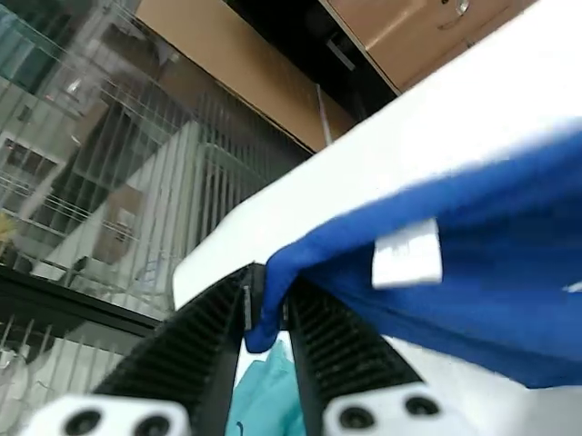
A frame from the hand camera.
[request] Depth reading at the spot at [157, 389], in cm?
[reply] 8.2
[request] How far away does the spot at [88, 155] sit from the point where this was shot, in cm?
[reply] 96.0
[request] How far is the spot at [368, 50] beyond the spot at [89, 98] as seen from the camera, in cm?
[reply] 33.4
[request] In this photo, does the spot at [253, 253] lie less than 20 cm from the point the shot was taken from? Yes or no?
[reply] no
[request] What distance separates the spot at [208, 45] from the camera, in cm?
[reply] 117.3
